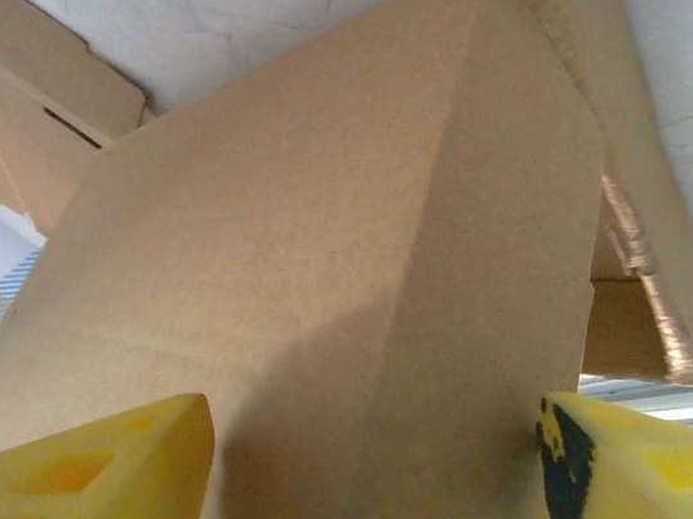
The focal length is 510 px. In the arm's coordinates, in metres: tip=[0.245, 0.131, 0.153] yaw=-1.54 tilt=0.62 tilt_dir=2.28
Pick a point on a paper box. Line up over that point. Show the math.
Paper box: at (342, 245)
Where the gripper would land: (568, 56)
Offset right in the picture ≈ -0.019 m
Offset up in the picture ≈ 0.014 m (measured parallel to the ground, though from here the point appears below the landing spot)
Picture right, in the arm's axes = (cos(yaw), sin(yaw)) = (cos(-1.54), sin(-1.54)) = (0.031, -1.000)
Picture up, in the arm's axes = (-sin(yaw), cos(yaw)) = (1.000, 0.031)
Move = offset right × picture right + offset up × picture up = -0.019 × (0.031, -1.000) + 0.014 × (1.000, 0.031) = (0.013, 0.019) m
Goal = tip + move = (0.245, 0.131) + (0.013, 0.019) = (0.258, 0.150) m
Distance to move = √(0.013² + 0.019²) = 0.023 m
Lined up before the move (within 0.02 m)? 0.023 ≥ 0.02, so no
